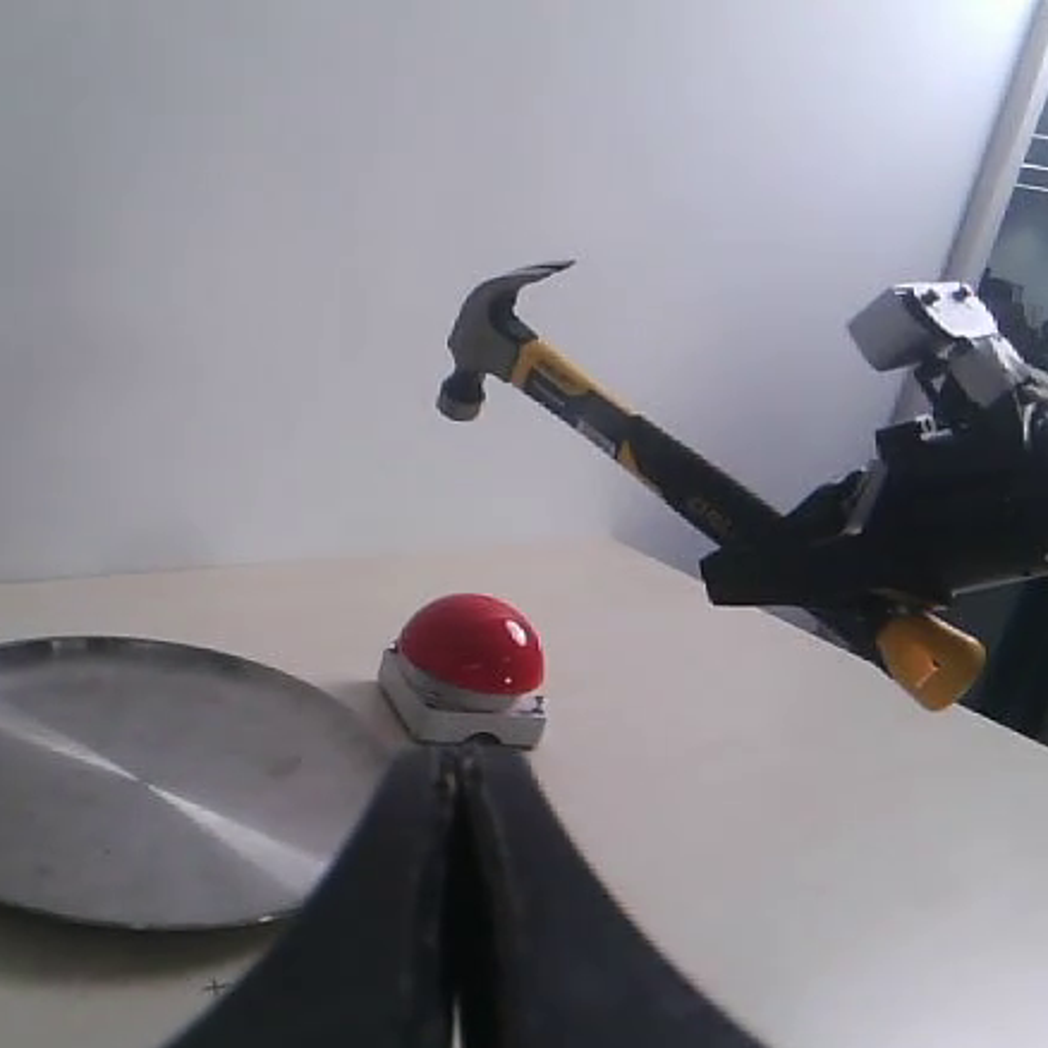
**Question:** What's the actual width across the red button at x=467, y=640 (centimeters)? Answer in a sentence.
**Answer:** Measured across, the red button at x=467, y=640 comes to 8.4 cm.

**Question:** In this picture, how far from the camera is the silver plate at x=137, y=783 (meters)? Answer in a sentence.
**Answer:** The camera sees the silver plate at x=137, y=783 at a depth of 0.571 m.

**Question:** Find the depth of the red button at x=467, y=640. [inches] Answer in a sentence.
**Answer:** The distance between the lens and the red button at x=467, y=640 is 27.2 in.

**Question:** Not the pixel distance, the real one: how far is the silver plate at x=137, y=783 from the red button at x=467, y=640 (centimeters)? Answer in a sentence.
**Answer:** The silver plate at x=137, y=783 and the red button at x=467, y=640 are 20.9 cm apart.

